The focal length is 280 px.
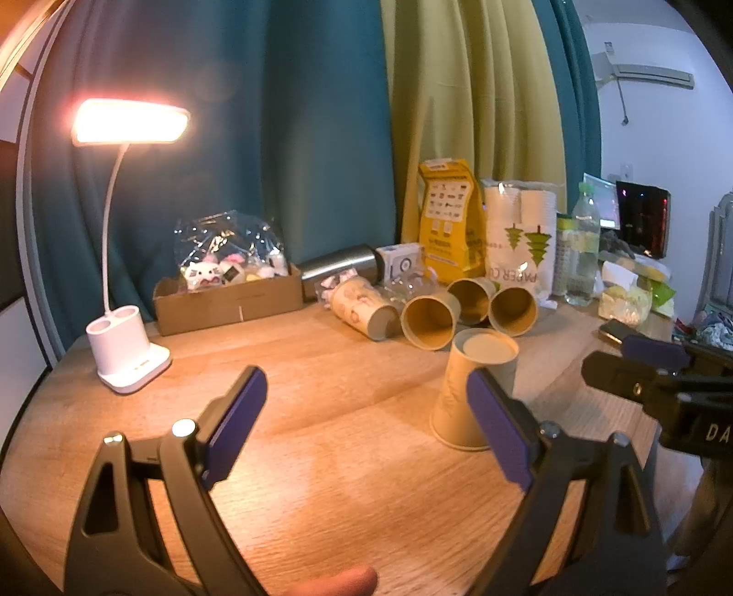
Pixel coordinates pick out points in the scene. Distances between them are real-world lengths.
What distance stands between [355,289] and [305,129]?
0.319 meters

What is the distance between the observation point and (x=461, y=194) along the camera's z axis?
52.1 centimetres

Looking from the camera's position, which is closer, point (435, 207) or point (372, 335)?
point (372, 335)

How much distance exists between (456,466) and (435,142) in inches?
26.02

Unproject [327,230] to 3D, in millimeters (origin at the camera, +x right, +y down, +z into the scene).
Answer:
(-75, -137, 551)

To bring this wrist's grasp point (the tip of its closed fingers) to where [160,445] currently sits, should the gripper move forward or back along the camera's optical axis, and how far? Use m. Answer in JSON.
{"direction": "back", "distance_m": 0.071}

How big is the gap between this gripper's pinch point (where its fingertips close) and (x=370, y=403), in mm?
151

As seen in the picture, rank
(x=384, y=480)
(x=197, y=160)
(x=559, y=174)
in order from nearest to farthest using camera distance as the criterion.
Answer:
(x=384, y=480) < (x=197, y=160) < (x=559, y=174)

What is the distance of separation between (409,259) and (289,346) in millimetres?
361

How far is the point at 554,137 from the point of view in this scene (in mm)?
708

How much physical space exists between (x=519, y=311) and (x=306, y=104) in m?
0.526

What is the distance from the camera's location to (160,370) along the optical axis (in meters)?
0.283

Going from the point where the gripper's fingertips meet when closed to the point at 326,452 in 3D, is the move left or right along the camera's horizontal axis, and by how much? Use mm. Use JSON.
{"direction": "left", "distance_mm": 31}

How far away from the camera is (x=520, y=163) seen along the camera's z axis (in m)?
0.747

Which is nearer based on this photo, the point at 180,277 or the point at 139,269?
the point at 180,277

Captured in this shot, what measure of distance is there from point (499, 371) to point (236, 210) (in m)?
0.500

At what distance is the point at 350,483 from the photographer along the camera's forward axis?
175 millimetres

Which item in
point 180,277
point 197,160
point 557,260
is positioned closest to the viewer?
point 180,277

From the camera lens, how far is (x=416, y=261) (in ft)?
2.096

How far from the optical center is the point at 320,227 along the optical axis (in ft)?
1.777

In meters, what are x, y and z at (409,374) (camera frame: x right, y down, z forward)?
(0.051, 0.086, 0.309)

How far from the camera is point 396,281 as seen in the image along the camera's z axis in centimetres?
46.0

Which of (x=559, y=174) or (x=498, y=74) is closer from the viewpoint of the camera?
(x=498, y=74)

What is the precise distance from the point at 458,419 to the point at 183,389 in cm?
29.2

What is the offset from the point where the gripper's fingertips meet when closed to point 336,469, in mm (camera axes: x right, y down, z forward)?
(-22, 97, 57)

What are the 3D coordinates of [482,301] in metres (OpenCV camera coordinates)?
(0.185, 0.005, 0.415)

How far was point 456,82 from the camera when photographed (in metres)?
0.548
